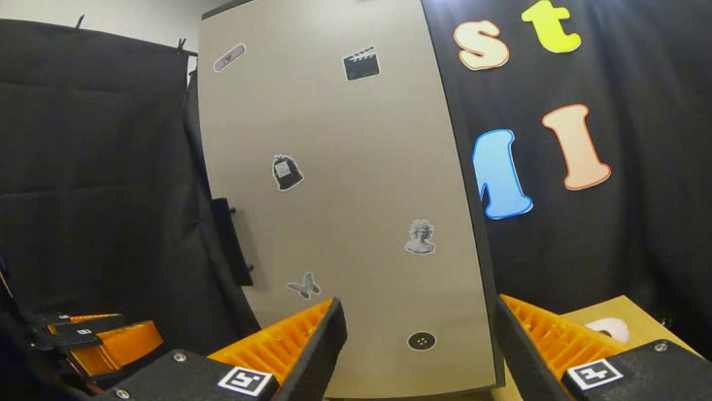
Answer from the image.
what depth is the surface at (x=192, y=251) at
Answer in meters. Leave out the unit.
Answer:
0.913
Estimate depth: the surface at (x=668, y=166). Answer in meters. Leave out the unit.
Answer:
0.533
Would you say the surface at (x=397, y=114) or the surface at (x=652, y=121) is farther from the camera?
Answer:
surface at (x=652, y=121)
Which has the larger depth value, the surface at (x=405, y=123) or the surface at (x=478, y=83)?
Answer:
surface at (x=478, y=83)
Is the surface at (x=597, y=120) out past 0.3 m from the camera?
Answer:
yes
